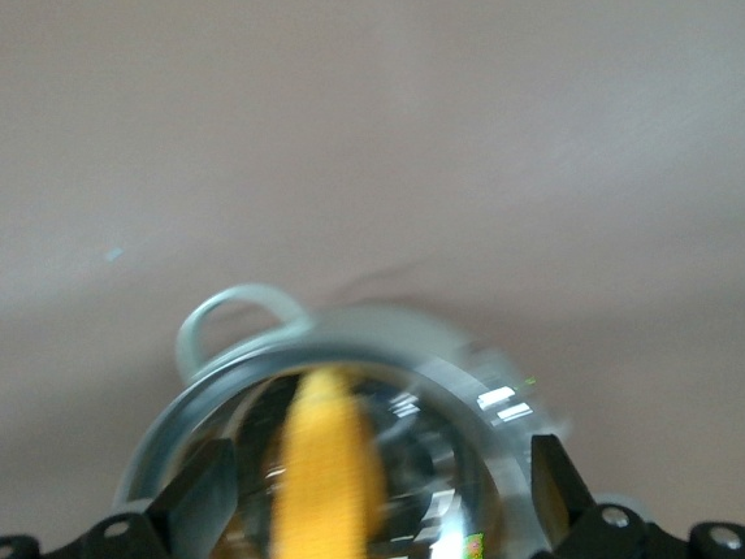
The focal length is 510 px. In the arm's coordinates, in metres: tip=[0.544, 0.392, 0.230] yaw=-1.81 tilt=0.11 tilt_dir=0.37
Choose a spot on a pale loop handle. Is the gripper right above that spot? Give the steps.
Pale loop handle: pixel (273, 299)
Spot straight below the gripper: (410, 363)
Offset right in the picture ≈ -0.116 m
Offset up in the picture ≈ 0.023 m
Picture right, in the arm's axes = (cos(yaw), sin(yaw)) = (cos(-1.81), sin(-1.81)) = (-0.237, -0.972)
Picture up, in the arm's axes = (-sin(yaw), cos(yaw)) = (0.972, -0.237)
Move = offset right · picture right + offset up · picture up = -0.116 · (-0.237, -0.972) + 0.023 · (0.972, -0.237) = (0.050, 0.107) m
New position = tip + move = (0.544, 0.392) + (0.050, 0.107) = (0.594, 0.499) m
Length of the move = √(0.050² + 0.107²) = 0.118 m
Lined up (within 0.02 m)? 0.118 ≥ 0.02, so no
